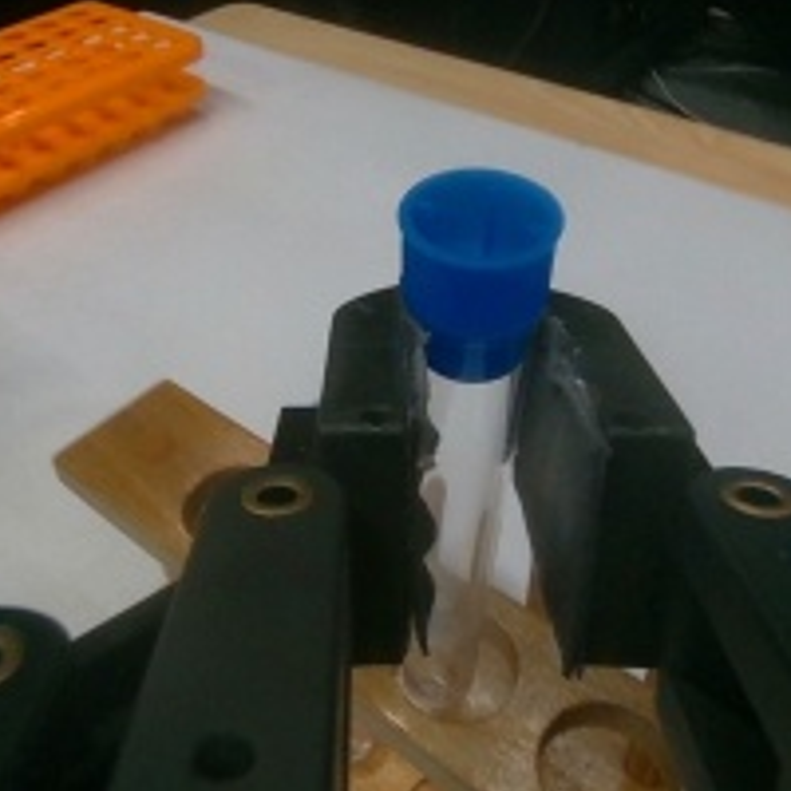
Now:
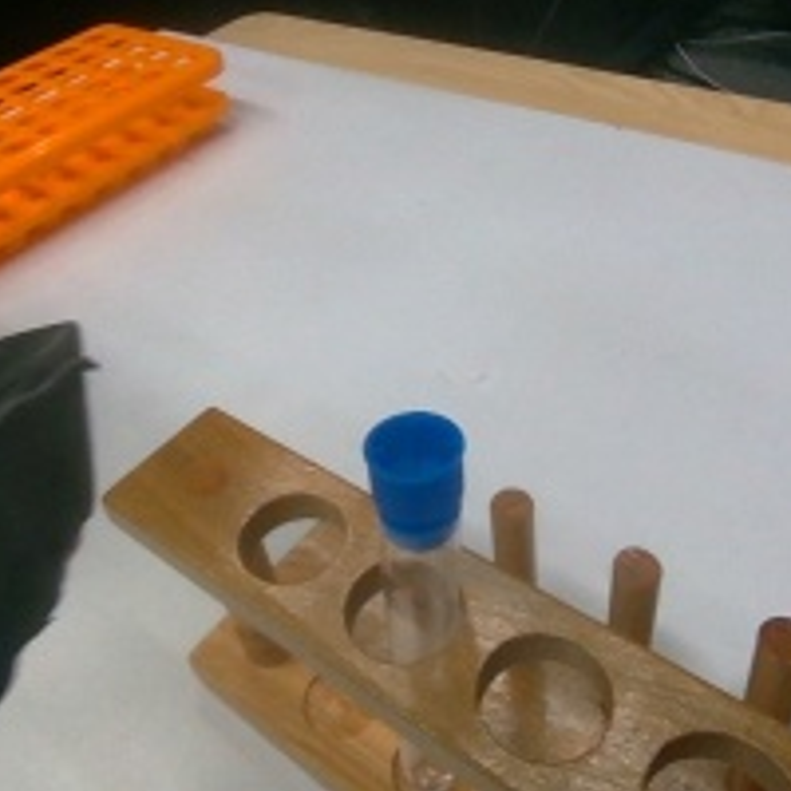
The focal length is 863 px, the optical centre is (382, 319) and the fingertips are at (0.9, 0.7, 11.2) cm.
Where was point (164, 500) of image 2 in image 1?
[113, 464]
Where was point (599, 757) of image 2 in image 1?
[501, 719]
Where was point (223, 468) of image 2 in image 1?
[172, 438]
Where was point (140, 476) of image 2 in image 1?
[92, 440]
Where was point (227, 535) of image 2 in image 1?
[172, 500]
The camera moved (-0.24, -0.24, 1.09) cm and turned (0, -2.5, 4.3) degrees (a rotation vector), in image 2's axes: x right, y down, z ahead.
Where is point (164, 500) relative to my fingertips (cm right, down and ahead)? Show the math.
Same point in image 1: (113, 464)
Lens distortion: small
Without the rotation = (113, 464) rotated by (0, 2.5, -4.3) degrees = (165, 480)
Disparity in y = 480 − 500 = -20 px
Pixels from centre = 480 − 319 = 161 px
Depth = (focal length × move down − pixels from centre × move ahead) / disparity = (863 × (-0.24) − 161 × 1.09) / (-20) = (-207.12 − 175.49) / (-20) = -382.61 / (-20) = 19.1 cm
Right of the camera = (x − centre x) × depth / focal length = (164 − 382) × 19.1 / 863 = -4.8 cm
Down from the camera = (y − centre y) × depth / focal length = (500 − 319) × 19.1 / 863 = 4.0 cm
From the fingertips = (right, down, depth) − fingertips = (-4.8, 4.0, 19.1) − (0.9, 0.7, 11.2) = (-5.7, 3.3, 7.9) cm
Between the fingers? no
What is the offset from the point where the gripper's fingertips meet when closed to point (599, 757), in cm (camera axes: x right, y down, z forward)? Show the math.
Same point in image 1: (501, 719)
Lens distortion: small
Without the rotation = (501, 719) rotated by (0, 2.5, -4.3) degrees = (570, 711)
Disparity in y = 711 − 757 = -46 px
Pixels from centre = 711 − 319 = 392 px
Depth = (focal length × move down − pixels from centre × move ahead) / disparity = (863 × (-0.24) − 392 × 1.09) / (-46) = (-207.12 − 427.28) / (-46) = -634.4 / (-46) = 13.8 cm
Right of the camera = (x − centre x) × depth / focal length = (599 − 382) × 13.8 / 863 = 3.5 cm
Down from the camera = (y − centre y) × depth / focal length = (757 − 319) × 13.8 / 863 = 7.0 cm
From the fingertips = (right, down, depth) − fingertips = (3.5, 7.0, 13.8) − (0.9, 0.7, 11.2) = (2.6, 6.3, 2.6) cm
Between the fingers? no
